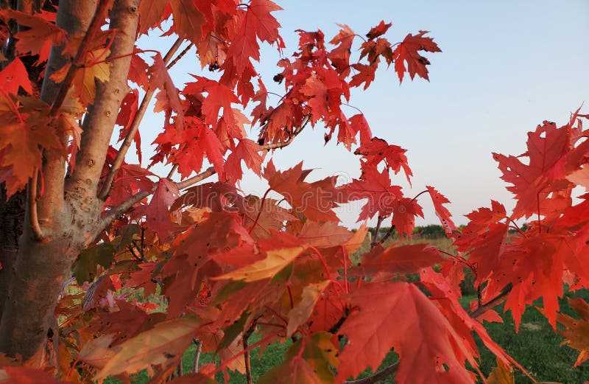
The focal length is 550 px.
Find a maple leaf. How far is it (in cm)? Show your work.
Location: (392, 334)
Opposite edges: (351, 314), (475, 365)
Size in pixels = sqrt((475 - 351)**2 + (365 - 314)**2) = 134 px
Actual size ~ 10.0 cm
Distance from the camera = focal length * actual size / size in pixels = 550 * 10.0 / 134 = 41.0 cm
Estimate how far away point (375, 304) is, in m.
0.41
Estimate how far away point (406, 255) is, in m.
0.44
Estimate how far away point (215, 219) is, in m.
0.49
